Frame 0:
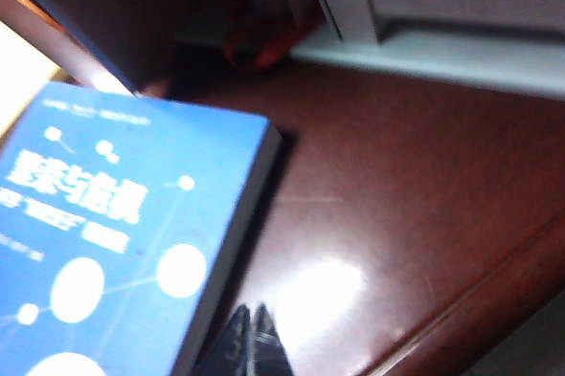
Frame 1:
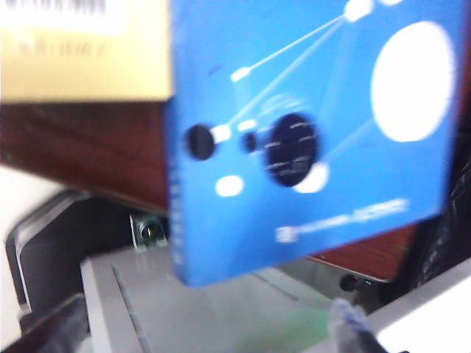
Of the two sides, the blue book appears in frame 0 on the left.
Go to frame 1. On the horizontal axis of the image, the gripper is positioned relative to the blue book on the left.
